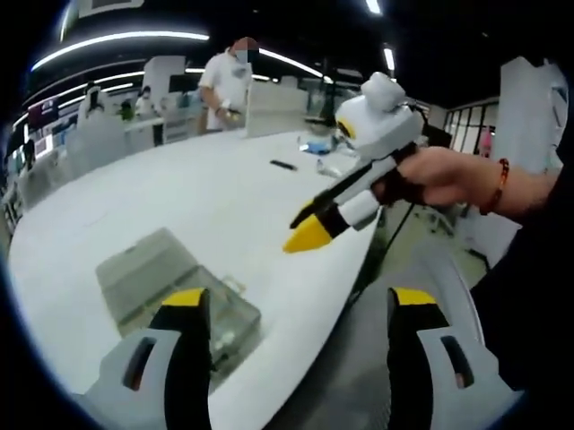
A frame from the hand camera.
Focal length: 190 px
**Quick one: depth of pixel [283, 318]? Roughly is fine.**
From the viewpoint of this photo, pixel [283, 318] is 23cm away.

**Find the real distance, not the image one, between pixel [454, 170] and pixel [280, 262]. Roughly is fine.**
distance from pixel [454, 170] to pixel [280, 262] is roughly 29cm

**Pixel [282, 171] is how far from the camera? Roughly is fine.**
The camera is separated from pixel [282, 171] by 69cm.

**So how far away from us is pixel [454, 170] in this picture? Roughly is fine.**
Measured from the camera, pixel [454, 170] is 14cm away.

